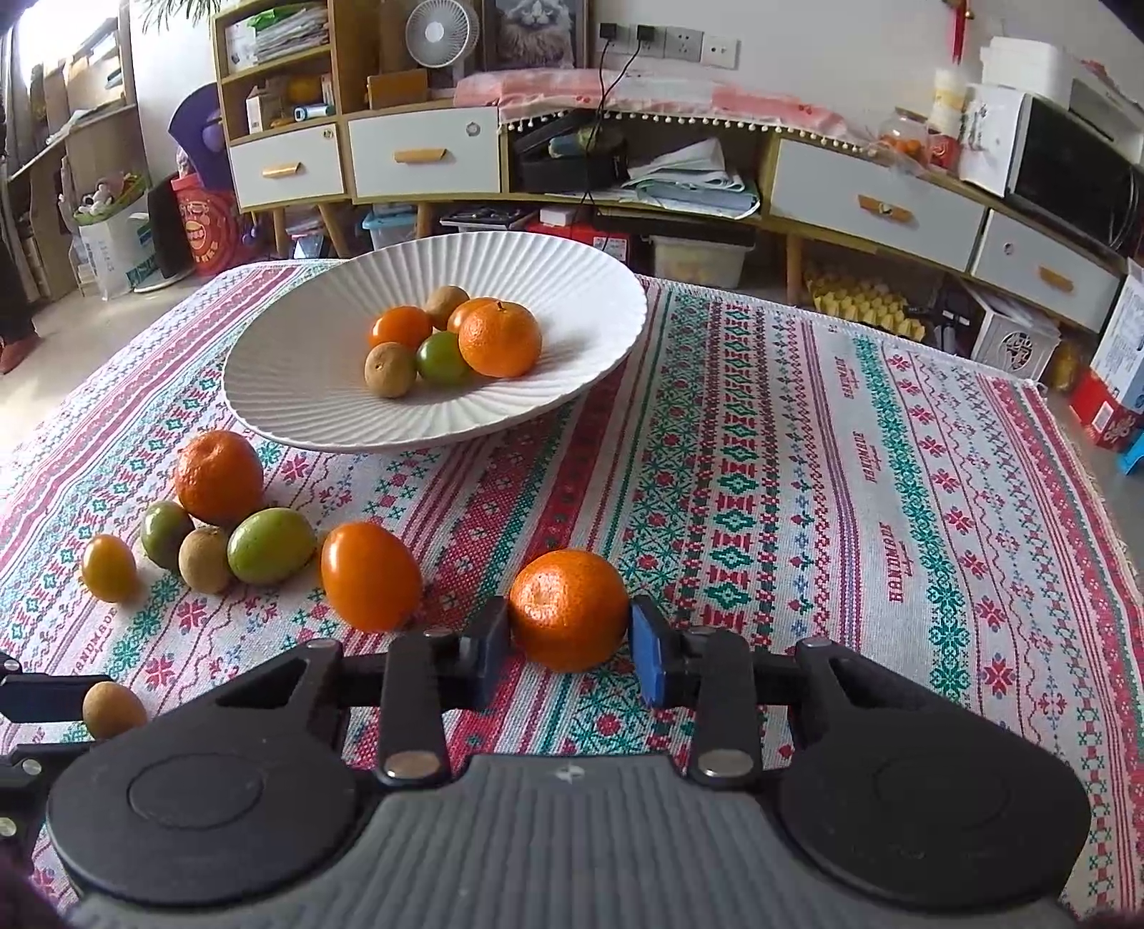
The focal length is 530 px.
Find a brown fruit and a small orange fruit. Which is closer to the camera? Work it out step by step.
Brown fruit: pixel (391, 366), depth ≈ 23.3 cm
Small orange fruit: pixel (570, 598), depth ≈ 13.1 cm
Comparison: 13.1 < 23.3
Closer: small orange fruit
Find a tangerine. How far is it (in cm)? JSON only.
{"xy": [220, 469], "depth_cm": 18.2}
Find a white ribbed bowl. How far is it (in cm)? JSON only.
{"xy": [295, 369], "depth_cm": 24.0}
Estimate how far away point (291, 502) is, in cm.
21.1
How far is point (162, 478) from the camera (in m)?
0.22
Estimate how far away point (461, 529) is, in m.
0.20
